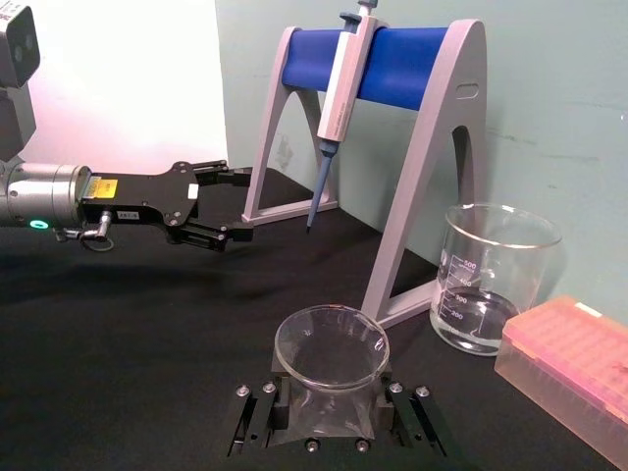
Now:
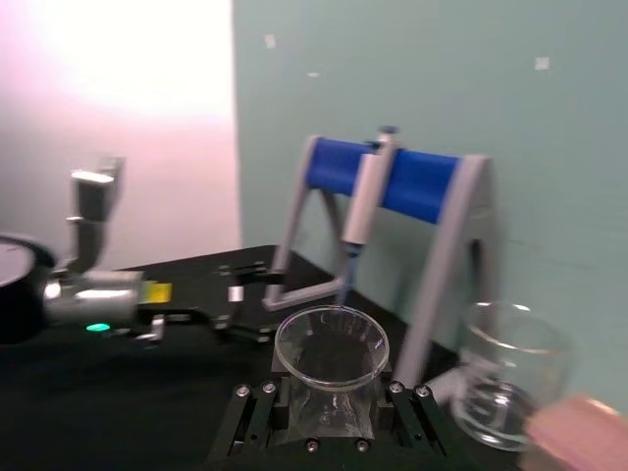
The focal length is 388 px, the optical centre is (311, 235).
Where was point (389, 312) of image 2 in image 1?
[371, 228]
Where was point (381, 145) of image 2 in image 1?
[357, 20]
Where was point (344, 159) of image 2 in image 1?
[322, 50]
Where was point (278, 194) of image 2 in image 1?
[260, 110]
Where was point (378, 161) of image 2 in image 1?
[355, 40]
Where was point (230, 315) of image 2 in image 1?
[185, 212]
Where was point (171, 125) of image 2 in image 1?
[142, 33]
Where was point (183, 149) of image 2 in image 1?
[157, 63]
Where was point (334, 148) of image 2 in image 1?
[310, 39]
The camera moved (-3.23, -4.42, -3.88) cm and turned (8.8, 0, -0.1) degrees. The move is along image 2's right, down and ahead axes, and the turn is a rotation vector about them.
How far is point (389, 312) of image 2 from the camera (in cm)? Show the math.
In image 1: (371, 228)
Lens distortion: small
Without the rotation = (371, 228) rotated by (-8.8, 0, 0.1) degrees = (372, 288)
Shift in y = 288 - 312 = -24 px
Pixels from centre = 288 - 235 = 53 px
Depth = (focal length * move down - pixels from centre * move ahead) / shift = (388 * (-4.42) - 53 * (-3.88)) / (-24) = (-1714.96 - (-205.64)) / (-24) = -1509.32 / (-24) = 62.9 cm
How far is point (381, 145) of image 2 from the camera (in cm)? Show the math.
In image 1: (357, 20)
Lens distortion: small
Without the rotation = (357, 20) rotated by (-8.8, 0, 0.1) degrees = (354, 92)
Shift in y = 92 - 145 = -53 px
Pixels from centre = 92 - 235 = -143 px
Depth = (focal length * move down - pixels from centre * move ahead) / shift = (388 * (-4.42) - (-143) * (-3.88)) / (-53) = (-1714.96 - 554.84) / (-53) = -2269.8 / (-53) = 42.8 cm
